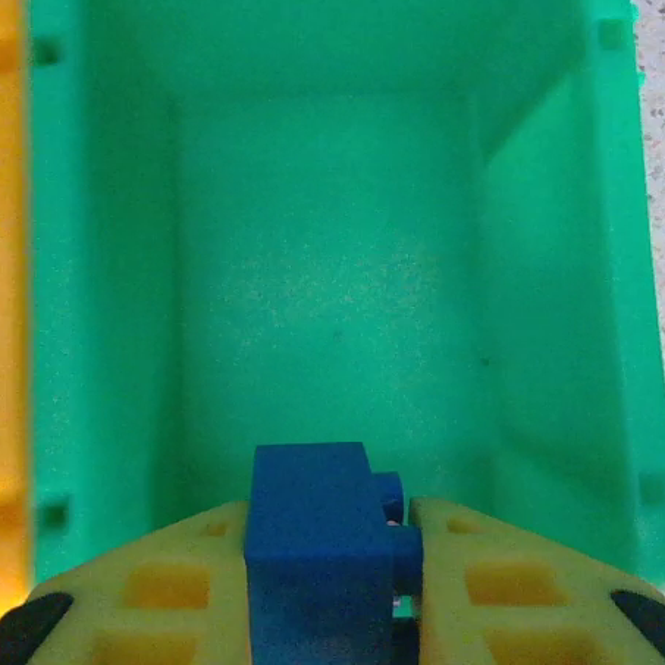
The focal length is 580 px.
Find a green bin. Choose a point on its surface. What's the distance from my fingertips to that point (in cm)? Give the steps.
Where the fingertips would meet: pixel (338, 532), depth ≈ 9.3 cm
Green bin: pixel (338, 201), depth ≈ 18.6 cm
Forward = object depth - fingertip depth = 18.6 - 9.3 = 9.3 cm
Right of the fingertips ≈ 0.1 cm
Down from the fingertips ≈ -7.2 cm
Distance = √(forward² + right² + down²) = √(9.3² + 0.1² + (-7.2)²) = 11.8 cm
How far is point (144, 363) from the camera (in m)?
0.139
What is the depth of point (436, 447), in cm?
18.1
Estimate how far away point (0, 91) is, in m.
0.111
